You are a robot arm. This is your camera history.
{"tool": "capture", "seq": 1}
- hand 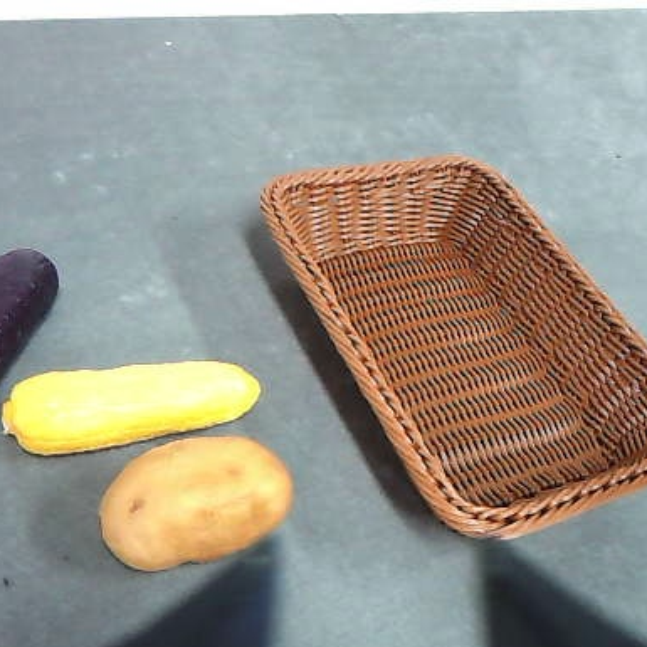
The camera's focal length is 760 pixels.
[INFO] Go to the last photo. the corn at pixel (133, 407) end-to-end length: 13.4cm.
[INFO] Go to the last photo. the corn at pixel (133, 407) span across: 4.2cm.
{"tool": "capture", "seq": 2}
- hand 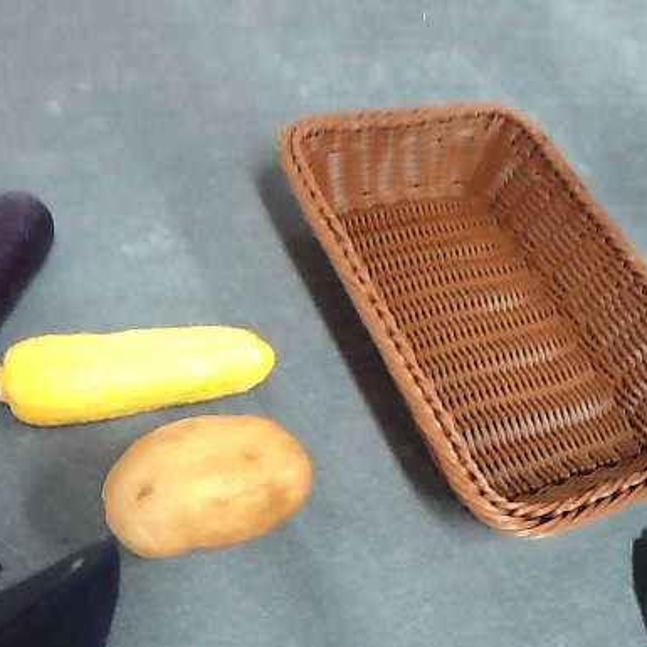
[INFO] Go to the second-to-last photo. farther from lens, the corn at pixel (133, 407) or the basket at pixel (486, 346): The basket.
